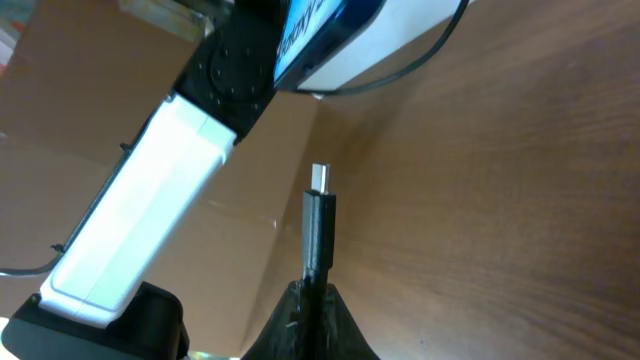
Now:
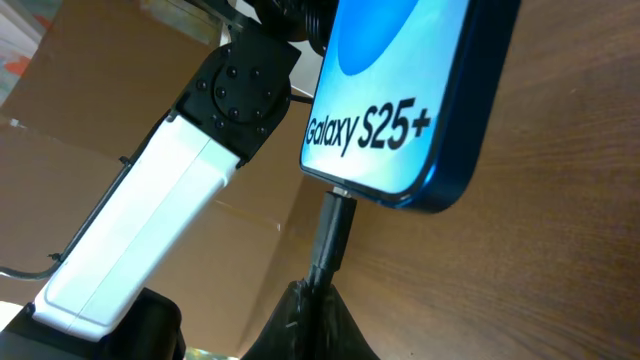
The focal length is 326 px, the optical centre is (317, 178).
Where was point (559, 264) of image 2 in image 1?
[569, 241]
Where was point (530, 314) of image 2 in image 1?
[542, 294]
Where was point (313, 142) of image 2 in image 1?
moved
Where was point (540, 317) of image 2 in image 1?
[552, 296]
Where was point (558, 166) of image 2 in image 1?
[561, 142]
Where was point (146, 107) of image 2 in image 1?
[132, 108]
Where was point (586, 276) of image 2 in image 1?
[598, 251]
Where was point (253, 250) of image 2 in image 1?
[250, 249]
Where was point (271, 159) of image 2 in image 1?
[263, 156]
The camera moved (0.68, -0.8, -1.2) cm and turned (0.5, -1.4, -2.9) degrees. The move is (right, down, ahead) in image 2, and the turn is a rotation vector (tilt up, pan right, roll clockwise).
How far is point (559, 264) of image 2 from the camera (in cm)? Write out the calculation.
In image 1: (569, 241)
Lens distortion: small
With the camera's turn undone = (569, 241) rotated by (-0.5, 1.4, 2.9) degrees = (579, 258)
Parallax in x = 579 - 559 = 20 px
Pixels from centre = 579 - 317 = 262 px
Depth = (focal length · move right - pixels from centre · move ahead) / parallax = (326 · 0.68 - 262 · (-1.2)) / 20 = (221.68 - (-314.4)) / 20 = 536.08 / 20 = 26.8 cm
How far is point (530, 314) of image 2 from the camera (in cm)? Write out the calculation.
In image 1: (542, 294)
Lens distortion: small
With the camera's turn undone = (542, 294) rotated by (-0.5, 1.4, 2.9) degrees = (548, 311)
Parallax in x = 548 - 530 = 18 px
Pixels from centre = 548 - 317 = 231 px
Depth = (focal length · move right - pixels from centre · move ahead) / parallax = (326 · 0.68 - 231 · (-1.2)) / 18 = (221.68 - (-277.2)) / 18 = 498.88 / 18 = 27.7 cm
